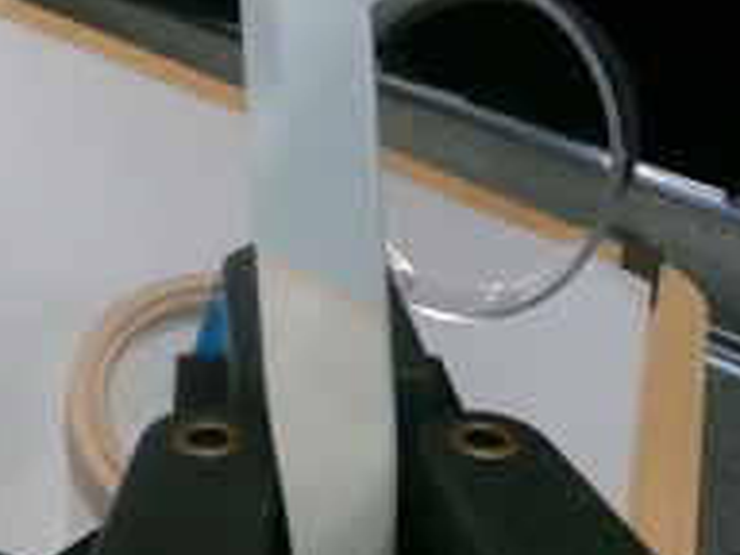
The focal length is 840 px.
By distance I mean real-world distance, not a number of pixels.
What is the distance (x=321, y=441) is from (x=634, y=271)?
0.388 m

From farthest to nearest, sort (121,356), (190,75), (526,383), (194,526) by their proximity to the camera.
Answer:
(190,75), (526,383), (121,356), (194,526)

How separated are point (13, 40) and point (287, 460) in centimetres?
40.1

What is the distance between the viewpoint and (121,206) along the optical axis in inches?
14.11

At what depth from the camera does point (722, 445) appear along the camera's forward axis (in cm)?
128.1

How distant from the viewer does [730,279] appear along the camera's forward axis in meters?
1.516

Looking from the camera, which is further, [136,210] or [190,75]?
[190,75]

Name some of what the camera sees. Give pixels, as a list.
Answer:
- white packet (314, 256)

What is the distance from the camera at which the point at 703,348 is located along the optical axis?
42.5cm

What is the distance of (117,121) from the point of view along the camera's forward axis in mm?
394

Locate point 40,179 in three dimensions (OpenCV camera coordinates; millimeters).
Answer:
(-145, -44, 355)

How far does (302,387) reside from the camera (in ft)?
0.256

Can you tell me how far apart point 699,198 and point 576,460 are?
1411 mm

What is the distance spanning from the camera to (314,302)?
8.0cm

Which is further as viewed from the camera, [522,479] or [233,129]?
[233,129]

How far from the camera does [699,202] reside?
1.644 meters

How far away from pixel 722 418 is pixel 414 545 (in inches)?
53.23

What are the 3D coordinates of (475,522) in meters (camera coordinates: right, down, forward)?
(0.008, 0.020, 0.068)
